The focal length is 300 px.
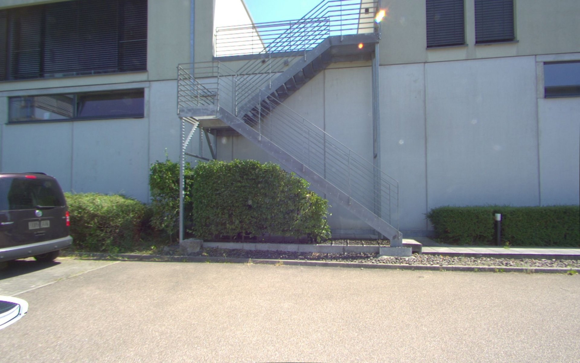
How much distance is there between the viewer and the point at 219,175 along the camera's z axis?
6.91 meters

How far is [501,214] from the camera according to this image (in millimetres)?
7110

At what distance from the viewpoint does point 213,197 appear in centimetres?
689

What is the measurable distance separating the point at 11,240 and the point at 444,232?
8956 mm

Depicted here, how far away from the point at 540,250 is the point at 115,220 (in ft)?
32.0

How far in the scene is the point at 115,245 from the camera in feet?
23.3

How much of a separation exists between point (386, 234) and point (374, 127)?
3516 mm

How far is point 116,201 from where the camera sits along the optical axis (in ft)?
24.6

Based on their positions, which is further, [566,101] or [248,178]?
[566,101]

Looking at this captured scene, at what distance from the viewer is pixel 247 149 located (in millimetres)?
9241

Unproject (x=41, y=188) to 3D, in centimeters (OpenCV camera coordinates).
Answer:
(-488, 3, 582)

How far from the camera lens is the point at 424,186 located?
842cm

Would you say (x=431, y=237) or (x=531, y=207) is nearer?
(x=531, y=207)

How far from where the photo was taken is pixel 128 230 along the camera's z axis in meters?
7.70

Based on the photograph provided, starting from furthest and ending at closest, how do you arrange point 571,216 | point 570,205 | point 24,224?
point 570,205, point 571,216, point 24,224

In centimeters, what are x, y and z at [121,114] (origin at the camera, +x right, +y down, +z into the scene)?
(-571, -236, 1005)

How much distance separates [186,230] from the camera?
26.5 feet

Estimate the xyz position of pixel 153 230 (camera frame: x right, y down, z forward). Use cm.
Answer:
(-385, 117, 836)

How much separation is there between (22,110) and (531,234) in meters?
16.7

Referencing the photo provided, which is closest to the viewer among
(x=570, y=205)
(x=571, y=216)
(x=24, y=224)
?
(x=24, y=224)

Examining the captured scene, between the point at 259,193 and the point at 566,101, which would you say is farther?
the point at 566,101

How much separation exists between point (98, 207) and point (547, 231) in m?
10.5

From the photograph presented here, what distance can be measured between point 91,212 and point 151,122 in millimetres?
3706
